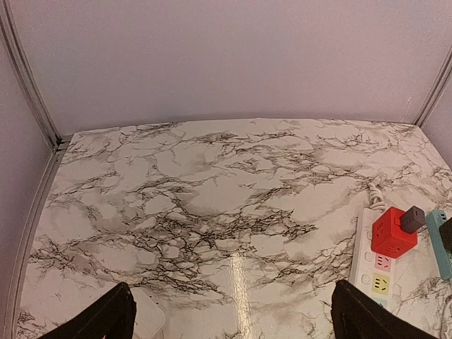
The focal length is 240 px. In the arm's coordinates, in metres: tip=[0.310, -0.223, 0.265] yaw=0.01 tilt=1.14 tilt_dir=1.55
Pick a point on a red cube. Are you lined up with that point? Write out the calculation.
Red cube: at (391, 241)
Where the gripper would land if lowered vertically: (221, 330)
Gap right in the image ≈ 0.261 m
Gap up in the image ≈ 0.097 m
Image right, in the arm's axes = (cos(yaw), sin(yaw)) = (cos(0.01), sin(0.01)) = (1.000, 0.010)
Image up, in the arm's axes = (-sin(yaw), cos(yaw)) = (-0.010, 1.000)
Move = gap right * image right + gap up * image up = 0.261 * (1.000, 0.010) + 0.097 * (-0.010, 1.000) = (0.260, 0.100) m
New position = tip + move = (0.310, -0.223) + (0.260, 0.100) = (0.570, -0.123) m
Distance to move = sqrt(0.260^2 + 0.100^2) = 0.279 m
Lined up (within 0.02 m)? 0.279 >= 0.02, so no
